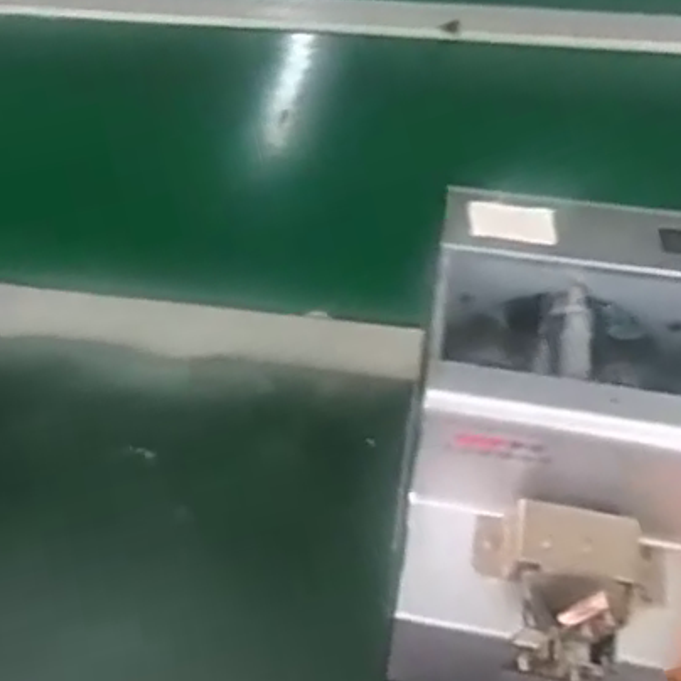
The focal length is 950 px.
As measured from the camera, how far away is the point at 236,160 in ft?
5.430

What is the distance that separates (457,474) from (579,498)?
0.163 feet

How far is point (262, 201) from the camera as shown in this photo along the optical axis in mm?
1724

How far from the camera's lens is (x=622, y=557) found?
1.258ft

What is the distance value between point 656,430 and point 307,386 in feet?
0.715

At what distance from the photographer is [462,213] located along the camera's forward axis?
426 millimetres

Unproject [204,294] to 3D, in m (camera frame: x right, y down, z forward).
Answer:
(-0.244, -0.085, 1.684)

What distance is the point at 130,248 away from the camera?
5.122 feet

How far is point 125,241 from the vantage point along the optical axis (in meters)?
1.556

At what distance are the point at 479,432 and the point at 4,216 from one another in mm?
1231

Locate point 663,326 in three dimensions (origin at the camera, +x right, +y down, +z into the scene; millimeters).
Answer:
(142, -8, 440)

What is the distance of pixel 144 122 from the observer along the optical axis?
1528mm

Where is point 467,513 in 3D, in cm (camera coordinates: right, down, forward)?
(5.2, 7.1, 41.2)

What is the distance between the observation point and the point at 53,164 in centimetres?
146.2

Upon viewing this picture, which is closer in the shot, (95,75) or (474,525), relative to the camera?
(474,525)

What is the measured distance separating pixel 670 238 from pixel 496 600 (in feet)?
0.551

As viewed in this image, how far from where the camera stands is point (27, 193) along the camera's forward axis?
4.755 ft

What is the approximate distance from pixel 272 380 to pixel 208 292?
45.83 inches

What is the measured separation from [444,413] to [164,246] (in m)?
1.299
